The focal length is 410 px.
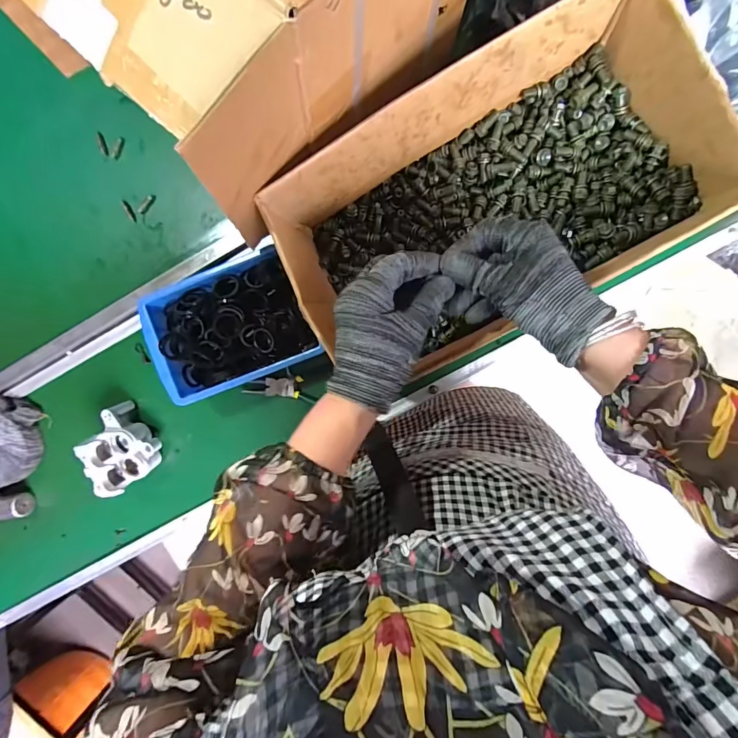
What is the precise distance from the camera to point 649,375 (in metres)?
0.255

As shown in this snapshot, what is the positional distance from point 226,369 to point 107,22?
0.339 metres

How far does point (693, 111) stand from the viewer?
0.335m

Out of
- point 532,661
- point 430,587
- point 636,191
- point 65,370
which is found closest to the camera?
point 532,661

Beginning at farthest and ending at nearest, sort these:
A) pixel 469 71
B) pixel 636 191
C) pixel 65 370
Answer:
pixel 65 370 > pixel 636 191 > pixel 469 71

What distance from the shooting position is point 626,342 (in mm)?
264

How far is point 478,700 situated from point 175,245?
55.8 centimetres

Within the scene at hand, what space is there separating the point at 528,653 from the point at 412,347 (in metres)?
0.192

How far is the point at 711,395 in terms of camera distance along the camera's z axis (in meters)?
0.248

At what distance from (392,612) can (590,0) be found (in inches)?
18.72

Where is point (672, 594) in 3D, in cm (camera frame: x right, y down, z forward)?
(13.9, 10.3, 18.6)

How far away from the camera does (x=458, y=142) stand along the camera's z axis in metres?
0.434

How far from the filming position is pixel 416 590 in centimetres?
21.0

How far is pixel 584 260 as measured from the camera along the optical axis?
412mm

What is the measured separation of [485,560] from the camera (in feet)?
0.727

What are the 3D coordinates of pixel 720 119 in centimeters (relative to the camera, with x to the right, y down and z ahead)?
(29.4, -20.8, 31.6)

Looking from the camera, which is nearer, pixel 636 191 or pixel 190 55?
pixel 190 55

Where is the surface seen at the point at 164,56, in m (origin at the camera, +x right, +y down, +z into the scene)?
(-0.142, -0.219, 0.284)

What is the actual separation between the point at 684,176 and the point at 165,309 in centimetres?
58.6

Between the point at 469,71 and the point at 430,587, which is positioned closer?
the point at 430,587

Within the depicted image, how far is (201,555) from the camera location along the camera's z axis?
290 millimetres

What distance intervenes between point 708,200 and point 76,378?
77.8cm

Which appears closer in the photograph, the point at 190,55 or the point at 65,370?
the point at 190,55
